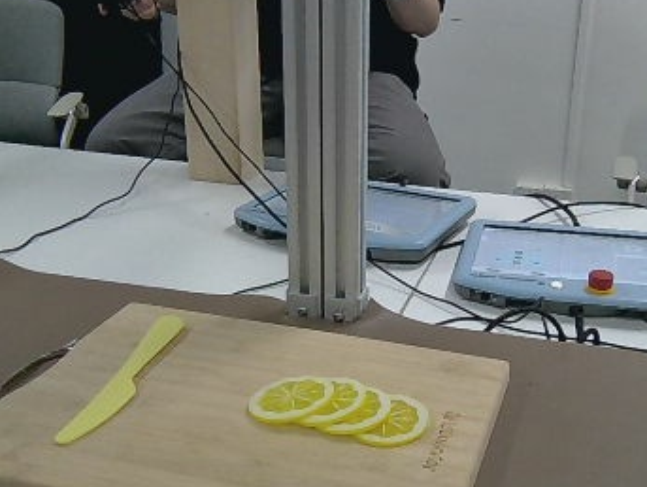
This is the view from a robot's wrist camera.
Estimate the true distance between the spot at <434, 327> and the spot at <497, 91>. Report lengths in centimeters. 195.7 cm
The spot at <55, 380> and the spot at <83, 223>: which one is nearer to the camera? the spot at <55, 380>
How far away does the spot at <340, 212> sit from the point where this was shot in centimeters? 71.5 cm
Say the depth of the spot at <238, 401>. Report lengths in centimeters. 61.8 cm
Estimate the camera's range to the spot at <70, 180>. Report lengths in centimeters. 148.7 cm
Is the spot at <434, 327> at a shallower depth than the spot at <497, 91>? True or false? true
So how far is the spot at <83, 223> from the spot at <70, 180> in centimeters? 21.3 cm
